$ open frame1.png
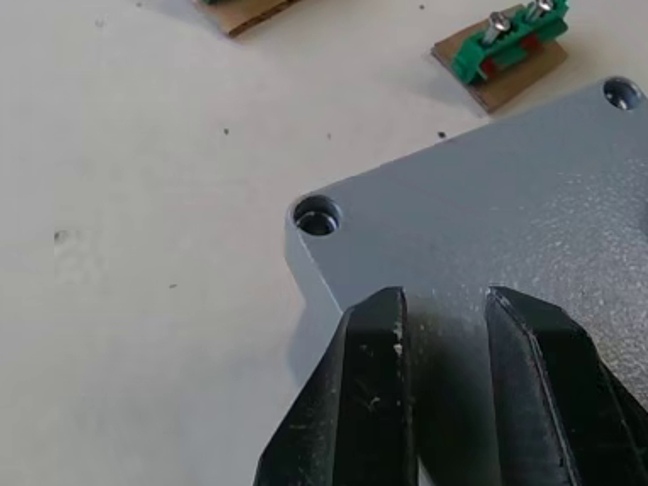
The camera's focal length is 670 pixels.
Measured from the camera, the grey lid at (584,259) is 11.4 centimeters away.
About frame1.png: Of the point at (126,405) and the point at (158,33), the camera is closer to the point at (126,405).
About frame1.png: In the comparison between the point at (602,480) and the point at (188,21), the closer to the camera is the point at (602,480).
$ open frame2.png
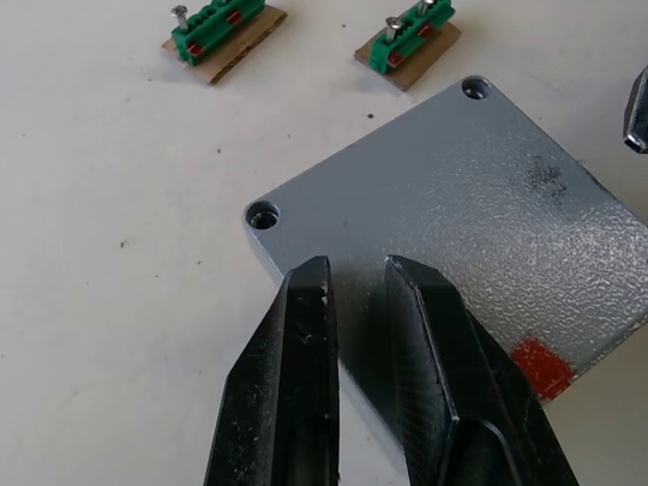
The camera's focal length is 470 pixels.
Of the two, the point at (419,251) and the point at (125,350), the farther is the point at (125,350).
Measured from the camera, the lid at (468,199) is 11.2 centimeters away.
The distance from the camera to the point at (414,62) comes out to 19.0 centimeters.
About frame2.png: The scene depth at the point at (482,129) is 12.0 centimeters.
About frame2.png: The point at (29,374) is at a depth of 13.6 centimeters.
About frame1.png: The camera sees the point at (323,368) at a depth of 7.9 centimeters.
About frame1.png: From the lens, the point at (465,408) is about 9.6 centimeters away.
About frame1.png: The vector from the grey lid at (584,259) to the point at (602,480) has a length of 6.2 centimeters.
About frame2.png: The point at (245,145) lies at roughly 17.2 centimeters from the camera.
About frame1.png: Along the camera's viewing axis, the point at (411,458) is 6.2 centimeters out.
